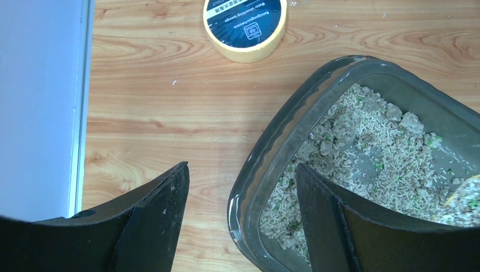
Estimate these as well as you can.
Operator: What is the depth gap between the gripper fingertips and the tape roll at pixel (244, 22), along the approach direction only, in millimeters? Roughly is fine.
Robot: 221 millimeters
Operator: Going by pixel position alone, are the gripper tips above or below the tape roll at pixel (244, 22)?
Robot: below
